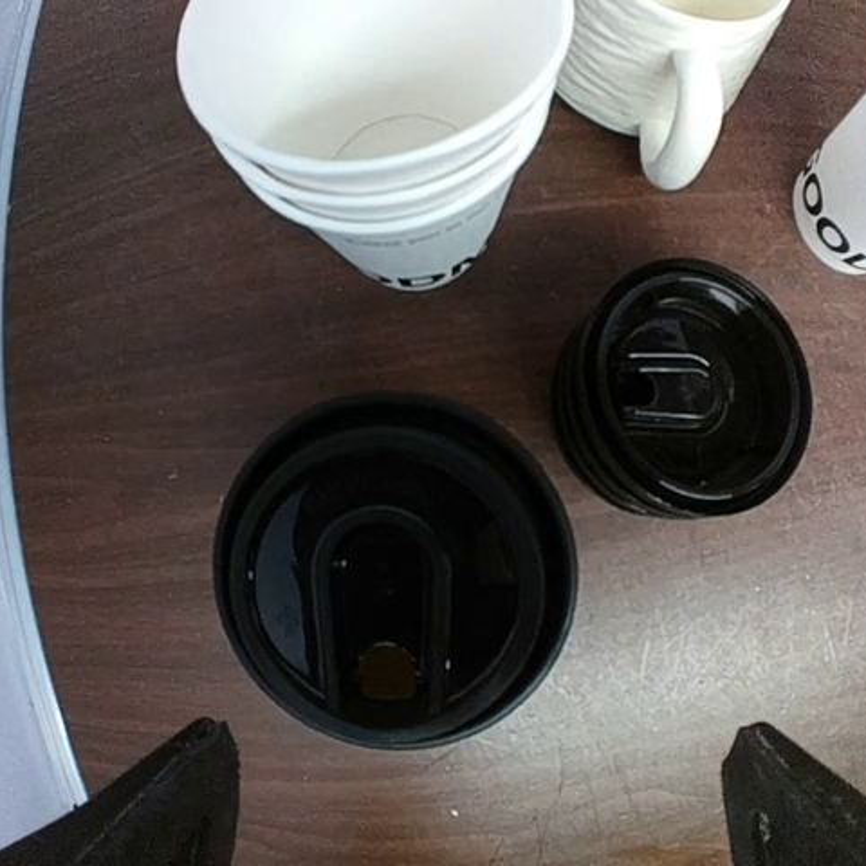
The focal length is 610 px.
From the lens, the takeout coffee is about 131 mm away.
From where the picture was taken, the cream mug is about 194 mm away.
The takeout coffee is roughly 85 mm across.
